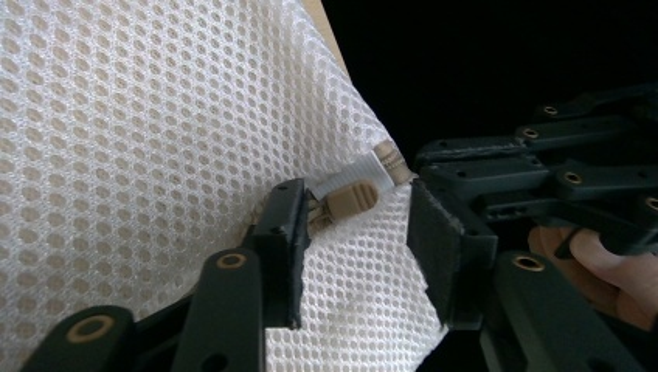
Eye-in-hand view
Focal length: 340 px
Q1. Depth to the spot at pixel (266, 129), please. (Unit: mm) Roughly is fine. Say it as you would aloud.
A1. Ninety-nine millimetres.

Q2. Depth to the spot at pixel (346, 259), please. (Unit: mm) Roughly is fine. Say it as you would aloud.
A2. One hundred twenty-four millimetres.

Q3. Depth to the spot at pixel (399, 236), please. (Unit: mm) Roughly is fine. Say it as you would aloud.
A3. One hundred forty-nine millimetres.

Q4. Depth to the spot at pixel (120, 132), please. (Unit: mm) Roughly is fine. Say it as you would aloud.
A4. Eighty-one millimetres.

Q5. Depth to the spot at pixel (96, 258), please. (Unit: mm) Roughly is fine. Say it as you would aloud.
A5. Eighty-two millimetres.

